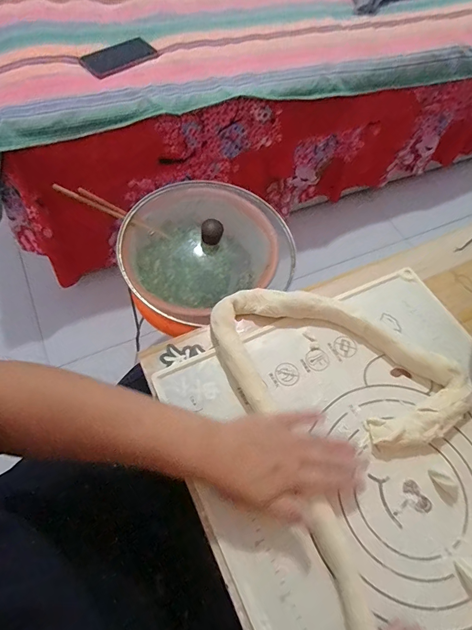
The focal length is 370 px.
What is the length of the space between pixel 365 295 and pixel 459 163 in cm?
131.2

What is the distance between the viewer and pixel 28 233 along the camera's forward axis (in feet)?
3.076

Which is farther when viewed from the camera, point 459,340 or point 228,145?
point 228,145

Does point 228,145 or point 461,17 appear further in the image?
point 461,17

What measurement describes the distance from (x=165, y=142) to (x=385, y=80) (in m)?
0.619

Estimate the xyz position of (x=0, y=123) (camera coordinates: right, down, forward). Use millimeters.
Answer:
(-445, -362, 703)

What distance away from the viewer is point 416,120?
117.3 centimetres

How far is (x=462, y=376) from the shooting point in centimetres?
44.0

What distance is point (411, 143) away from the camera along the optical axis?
1249 mm

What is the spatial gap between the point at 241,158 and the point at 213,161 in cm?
8.0

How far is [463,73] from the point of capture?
107.1cm

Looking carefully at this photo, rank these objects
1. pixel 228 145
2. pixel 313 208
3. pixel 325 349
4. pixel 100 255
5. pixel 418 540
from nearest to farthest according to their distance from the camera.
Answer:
pixel 418 540 → pixel 325 349 → pixel 228 145 → pixel 100 255 → pixel 313 208

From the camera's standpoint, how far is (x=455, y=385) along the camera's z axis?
44.2cm

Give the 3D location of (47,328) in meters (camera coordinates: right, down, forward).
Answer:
(-0.616, 0.045, 1.217)

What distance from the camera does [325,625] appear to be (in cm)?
33.3

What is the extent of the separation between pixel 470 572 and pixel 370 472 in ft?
0.397

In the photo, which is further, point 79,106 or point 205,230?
point 79,106

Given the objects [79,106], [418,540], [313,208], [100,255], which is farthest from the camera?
[313,208]

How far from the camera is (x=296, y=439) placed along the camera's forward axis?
0.375 meters

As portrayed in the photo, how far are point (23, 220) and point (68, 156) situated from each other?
0.796 feet

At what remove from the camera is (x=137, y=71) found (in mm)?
829

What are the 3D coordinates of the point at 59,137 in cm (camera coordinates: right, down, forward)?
(-35.4, -35.6, 74.8)

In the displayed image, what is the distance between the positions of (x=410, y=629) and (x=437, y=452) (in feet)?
0.557
